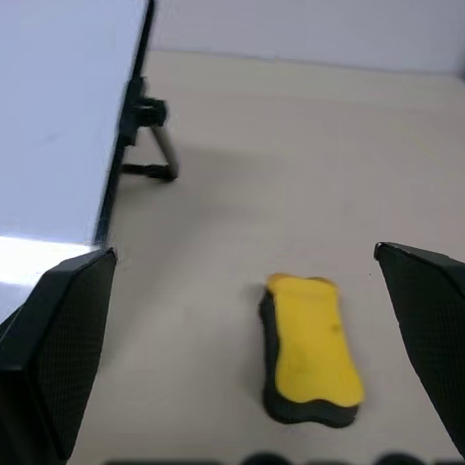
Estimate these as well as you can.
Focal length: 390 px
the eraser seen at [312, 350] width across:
43 mm
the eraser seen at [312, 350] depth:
200 mm
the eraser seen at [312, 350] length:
78 mm
